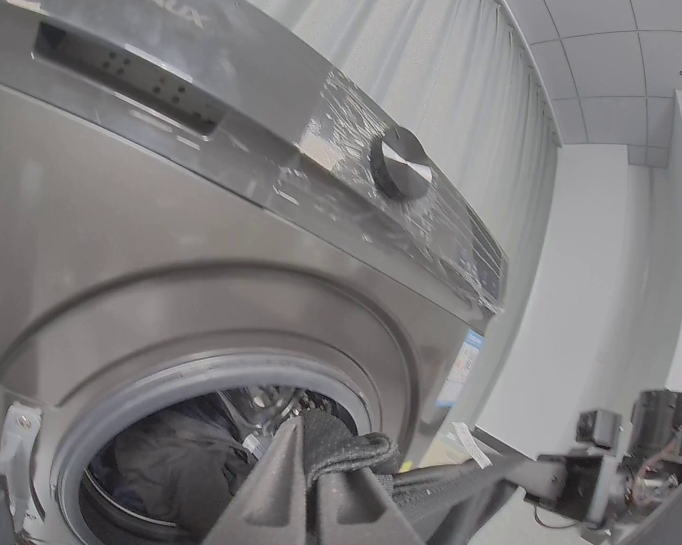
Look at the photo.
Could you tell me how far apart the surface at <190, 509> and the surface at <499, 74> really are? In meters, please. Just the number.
2.144
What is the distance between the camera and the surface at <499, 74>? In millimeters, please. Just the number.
1317
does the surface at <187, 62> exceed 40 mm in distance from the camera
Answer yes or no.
yes
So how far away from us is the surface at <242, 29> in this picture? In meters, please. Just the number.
0.128
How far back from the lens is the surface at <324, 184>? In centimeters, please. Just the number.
17.8
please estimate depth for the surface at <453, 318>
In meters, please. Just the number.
0.316
